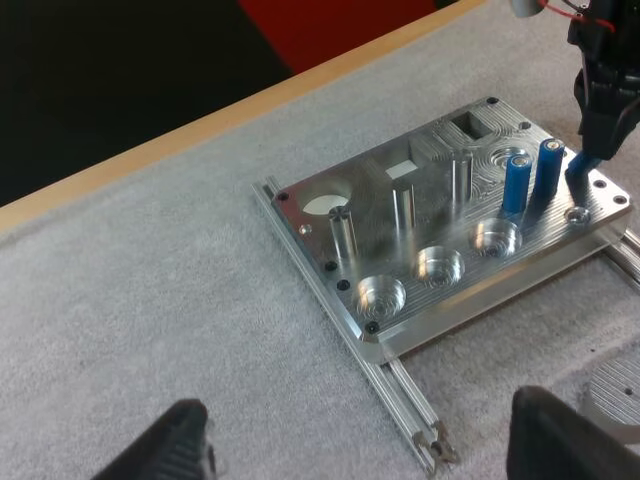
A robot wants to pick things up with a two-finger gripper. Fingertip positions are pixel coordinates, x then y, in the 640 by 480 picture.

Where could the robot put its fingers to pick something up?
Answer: [[498, 181], [529, 201]]

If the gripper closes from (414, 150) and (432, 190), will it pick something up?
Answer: No

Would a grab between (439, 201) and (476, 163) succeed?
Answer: Yes

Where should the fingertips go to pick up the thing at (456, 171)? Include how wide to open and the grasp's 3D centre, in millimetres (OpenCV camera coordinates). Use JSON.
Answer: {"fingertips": [[437, 184], [484, 184]], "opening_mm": 37, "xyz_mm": [105, -55, 500]}

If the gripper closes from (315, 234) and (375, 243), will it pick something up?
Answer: Yes

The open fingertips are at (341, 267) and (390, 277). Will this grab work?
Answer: No

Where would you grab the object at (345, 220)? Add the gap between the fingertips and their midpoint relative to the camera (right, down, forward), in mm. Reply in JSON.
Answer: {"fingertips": [[321, 245], [368, 235]], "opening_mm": 38, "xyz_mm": [10, -9, 479]}

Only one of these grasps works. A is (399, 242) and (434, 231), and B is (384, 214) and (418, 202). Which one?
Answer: B

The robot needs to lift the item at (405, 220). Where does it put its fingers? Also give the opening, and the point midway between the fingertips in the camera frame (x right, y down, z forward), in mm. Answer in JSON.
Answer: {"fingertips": [[381, 215], [428, 211]], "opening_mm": 38, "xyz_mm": [58, -31, 491]}

